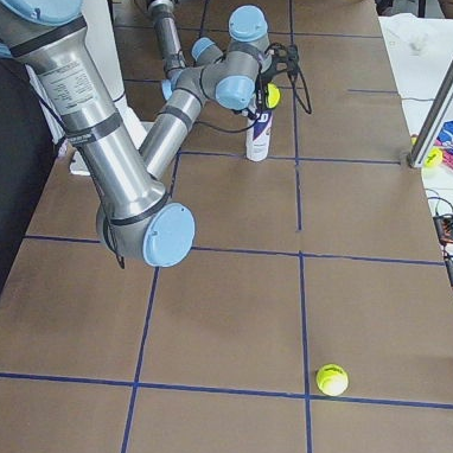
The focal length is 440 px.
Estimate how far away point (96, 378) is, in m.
1.03
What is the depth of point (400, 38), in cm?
209.6
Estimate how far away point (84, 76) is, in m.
0.64
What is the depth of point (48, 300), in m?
1.15
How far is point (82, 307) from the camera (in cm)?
113.8
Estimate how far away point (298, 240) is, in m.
1.27
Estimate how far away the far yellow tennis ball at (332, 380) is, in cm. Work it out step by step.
Real size ≈ 6.8 cm
Edge pixels: (321, 369), (342, 390)
Apparent size = √((342 − 321)² + (390 − 369)²) = 30 px
Depth = focal length × real size ÷ apparent size = 440 × 6.8 ÷ 30 = 99.7 cm
